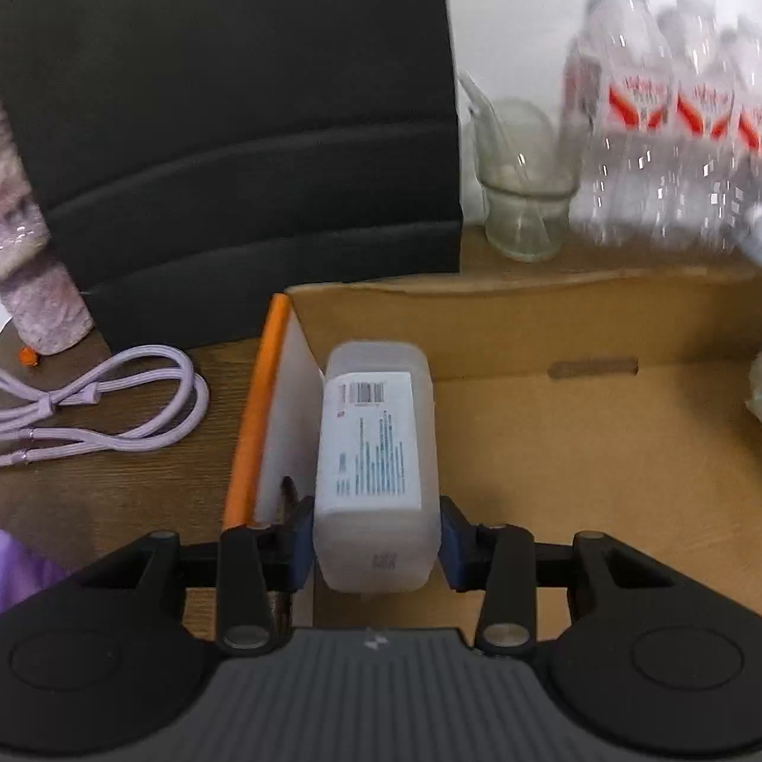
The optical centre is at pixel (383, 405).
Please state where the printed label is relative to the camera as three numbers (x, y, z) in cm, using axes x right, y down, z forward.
(0.0, 2.0, 13.4)
